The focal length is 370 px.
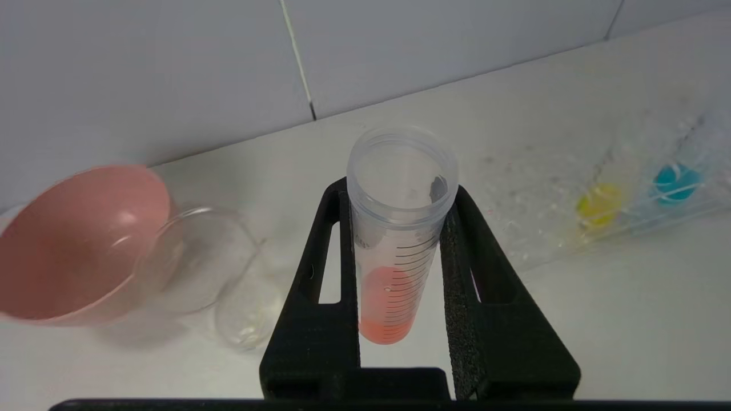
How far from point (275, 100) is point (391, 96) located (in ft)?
0.481

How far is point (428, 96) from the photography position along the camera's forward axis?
46.4 centimetres

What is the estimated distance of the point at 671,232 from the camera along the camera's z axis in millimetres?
331

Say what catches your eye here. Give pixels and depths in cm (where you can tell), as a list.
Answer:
- beaker (197, 260)
- pink bowl (69, 239): 35.3 cm

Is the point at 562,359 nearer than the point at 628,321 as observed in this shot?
Yes

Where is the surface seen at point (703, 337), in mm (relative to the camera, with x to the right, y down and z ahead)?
(263, 103, 281)

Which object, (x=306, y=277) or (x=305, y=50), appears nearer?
(x=306, y=277)

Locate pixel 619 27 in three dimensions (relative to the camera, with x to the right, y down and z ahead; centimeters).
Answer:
(34.3, -23.4, 48.6)

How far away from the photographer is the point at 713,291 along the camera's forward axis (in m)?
0.298

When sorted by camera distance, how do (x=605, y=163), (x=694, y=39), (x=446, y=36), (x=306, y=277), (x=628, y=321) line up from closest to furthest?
(x=306, y=277) < (x=628, y=321) < (x=605, y=163) < (x=446, y=36) < (x=694, y=39)

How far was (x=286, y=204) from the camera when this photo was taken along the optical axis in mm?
395

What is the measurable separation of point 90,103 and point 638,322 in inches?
20.94

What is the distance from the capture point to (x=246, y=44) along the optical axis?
1.195ft

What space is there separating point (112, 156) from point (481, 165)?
413 millimetres

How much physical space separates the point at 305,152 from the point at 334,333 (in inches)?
14.82

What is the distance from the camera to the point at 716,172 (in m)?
0.358

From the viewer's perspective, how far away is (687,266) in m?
0.312

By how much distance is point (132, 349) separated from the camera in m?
0.328
